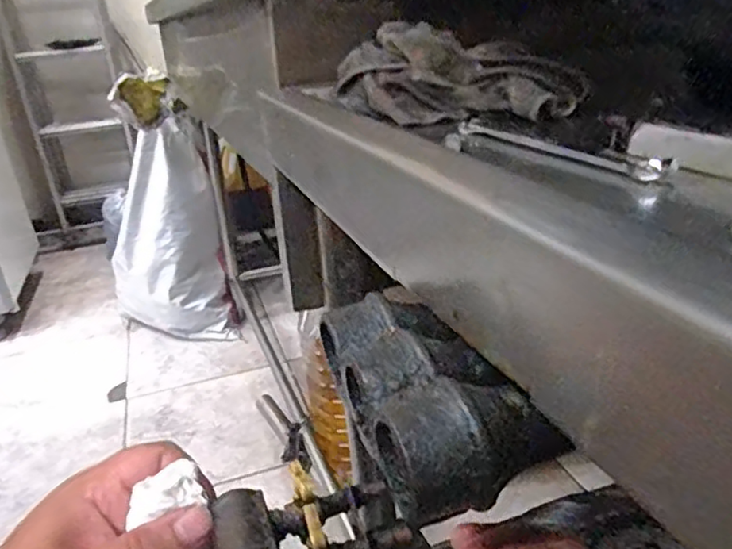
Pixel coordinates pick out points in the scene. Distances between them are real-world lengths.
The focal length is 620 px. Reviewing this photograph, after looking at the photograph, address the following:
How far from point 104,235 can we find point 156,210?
1.148 metres

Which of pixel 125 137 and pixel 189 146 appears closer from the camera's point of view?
pixel 189 146

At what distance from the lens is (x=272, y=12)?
1.676 feet

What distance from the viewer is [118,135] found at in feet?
8.906

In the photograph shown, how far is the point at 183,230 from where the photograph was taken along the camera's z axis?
1722 millimetres

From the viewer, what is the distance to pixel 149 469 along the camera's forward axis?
282 mm

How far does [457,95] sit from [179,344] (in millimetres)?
1582

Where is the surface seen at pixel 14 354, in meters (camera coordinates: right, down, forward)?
(-1.059, 0.241, 1.873)

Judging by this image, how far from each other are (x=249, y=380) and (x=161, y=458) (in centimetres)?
132.0

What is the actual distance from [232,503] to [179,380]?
147.3 cm

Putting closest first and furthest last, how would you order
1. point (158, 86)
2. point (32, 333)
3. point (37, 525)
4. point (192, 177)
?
point (37, 525)
point (158, 86)
point (192, 177)
point (32, 333)

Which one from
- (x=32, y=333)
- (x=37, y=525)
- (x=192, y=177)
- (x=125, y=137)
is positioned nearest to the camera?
(x=37, y=525)

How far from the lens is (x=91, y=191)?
8.828ft

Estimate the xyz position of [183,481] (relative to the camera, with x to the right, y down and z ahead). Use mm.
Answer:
(-80, 91, 273)

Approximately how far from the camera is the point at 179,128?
1.580 m

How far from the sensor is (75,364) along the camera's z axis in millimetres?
1801

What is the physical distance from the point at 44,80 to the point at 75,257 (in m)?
0.728

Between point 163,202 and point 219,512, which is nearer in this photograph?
point 219,512

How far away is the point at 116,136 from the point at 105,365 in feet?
4.399

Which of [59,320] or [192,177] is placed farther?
[59,320]

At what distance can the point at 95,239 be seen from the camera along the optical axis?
271.0 centimetres

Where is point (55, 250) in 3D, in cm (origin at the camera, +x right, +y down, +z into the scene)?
(-130.6, -10.2, 261.0)

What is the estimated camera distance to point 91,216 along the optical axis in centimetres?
270.4
